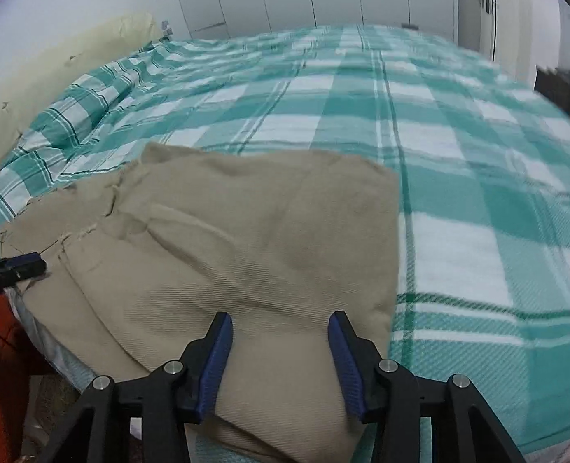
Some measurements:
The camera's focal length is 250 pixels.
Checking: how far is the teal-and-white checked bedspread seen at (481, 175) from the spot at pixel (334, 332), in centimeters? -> 22.7 centimeters
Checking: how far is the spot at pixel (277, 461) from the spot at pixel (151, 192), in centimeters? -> 22.9 centimeters
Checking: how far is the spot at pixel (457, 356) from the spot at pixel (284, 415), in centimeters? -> 9.2 centimeters
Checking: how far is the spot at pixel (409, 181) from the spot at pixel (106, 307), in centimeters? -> 25.4 centimeters
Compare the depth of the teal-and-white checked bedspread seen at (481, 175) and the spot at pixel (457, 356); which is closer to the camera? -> The spot at pixel (457, 356)
